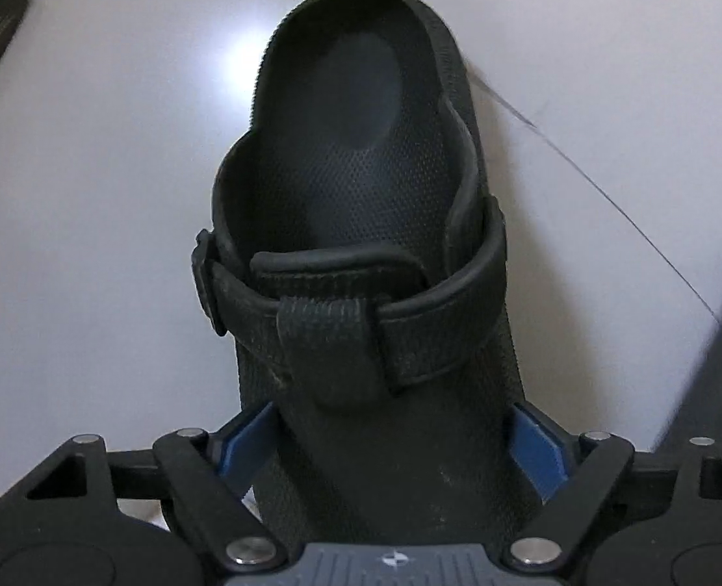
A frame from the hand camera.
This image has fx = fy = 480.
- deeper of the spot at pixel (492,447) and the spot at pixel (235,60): the spot at pixel (235,60)
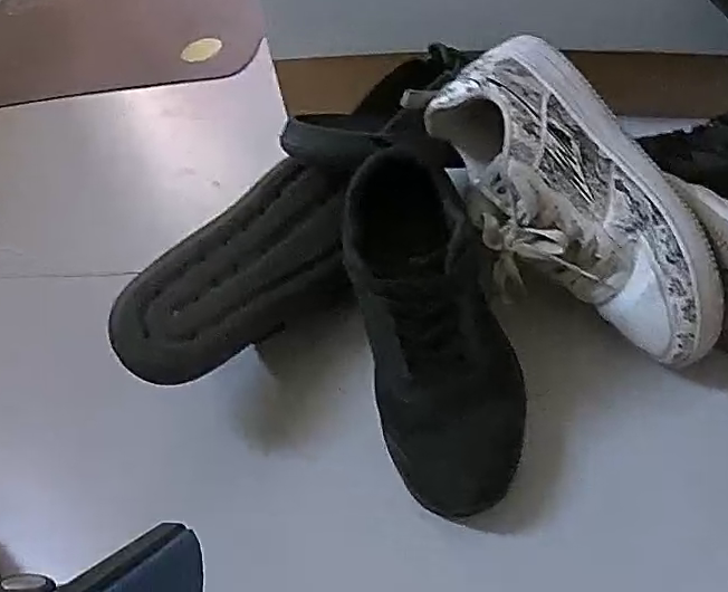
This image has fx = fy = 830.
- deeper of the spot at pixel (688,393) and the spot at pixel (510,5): the spot at pixel (510,5)
